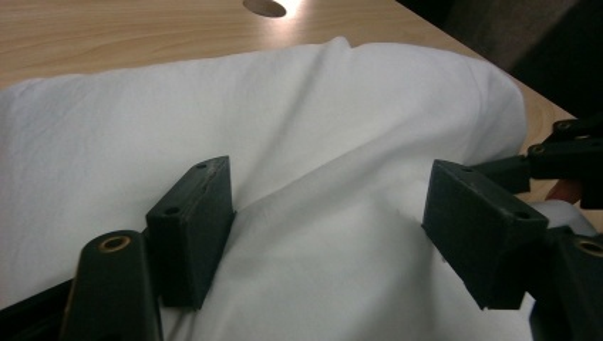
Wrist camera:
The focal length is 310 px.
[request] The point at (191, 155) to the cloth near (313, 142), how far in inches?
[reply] Around 2.5 in.
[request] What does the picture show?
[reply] A dark gripper is over a white cloth lying on a light wooden surface.
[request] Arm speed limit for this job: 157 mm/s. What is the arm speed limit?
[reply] The arm speed limit is 157 mm/s.
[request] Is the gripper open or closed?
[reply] It is open.
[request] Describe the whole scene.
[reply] A white, slightly wrinkled cloth covers much of a light wood-grained surface. Dark gripper fingers reach in from the left and right, with cloth between them. A round hole and a bright reflection are visible at the top, and the upper right corner is dark.
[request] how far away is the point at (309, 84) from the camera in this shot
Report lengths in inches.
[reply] Around 7.0 in.
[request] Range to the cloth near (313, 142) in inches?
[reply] Around 6.5 in.
